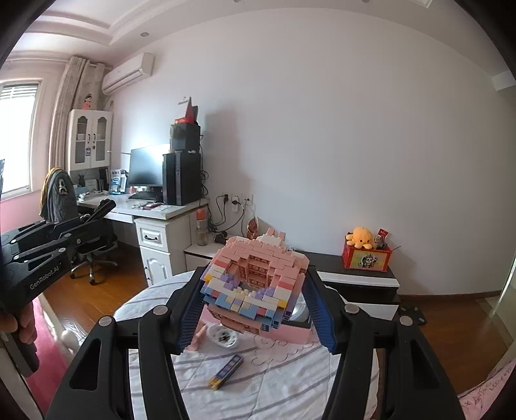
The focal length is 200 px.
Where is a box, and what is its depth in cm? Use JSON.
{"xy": [373, 260], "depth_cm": 113.2}
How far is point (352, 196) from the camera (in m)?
1.277
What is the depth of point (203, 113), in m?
1.429
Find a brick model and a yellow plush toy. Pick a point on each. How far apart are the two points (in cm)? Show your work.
Brick model: pixel (271, 271), depth: about 10.0 cm
Yellow plush toy: pixel (361, 238), depth: about 114.5 cm
Gap in the image plane: about 68.2 cm
Depth gap = 114.5 - 10.0 = 104.5 cm
Straight-line distance = sqrt(gap in the image plane^2 + depth gap^2) = sqrt(68.2^2 + 104.5^2) = 124.8 cm
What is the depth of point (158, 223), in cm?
111.9
